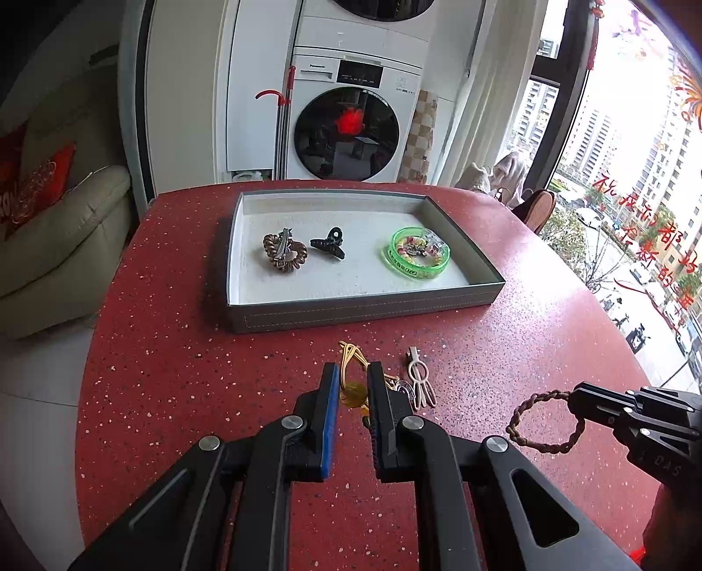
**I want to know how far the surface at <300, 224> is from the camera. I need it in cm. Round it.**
35 cm

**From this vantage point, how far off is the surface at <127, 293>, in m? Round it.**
0.22 m

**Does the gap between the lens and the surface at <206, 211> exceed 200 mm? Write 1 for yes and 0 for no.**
1

